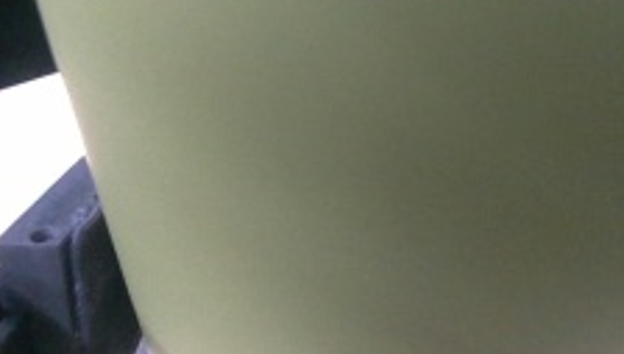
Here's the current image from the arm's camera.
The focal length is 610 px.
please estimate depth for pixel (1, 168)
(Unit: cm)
Approximately 45.0 cm

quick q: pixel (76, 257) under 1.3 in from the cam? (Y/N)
N

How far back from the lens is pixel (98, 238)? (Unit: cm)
Approximately 7.5 cm

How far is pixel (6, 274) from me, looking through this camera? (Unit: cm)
Approximately 6.8 cm

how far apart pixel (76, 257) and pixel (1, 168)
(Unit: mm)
Approximately 430 mm

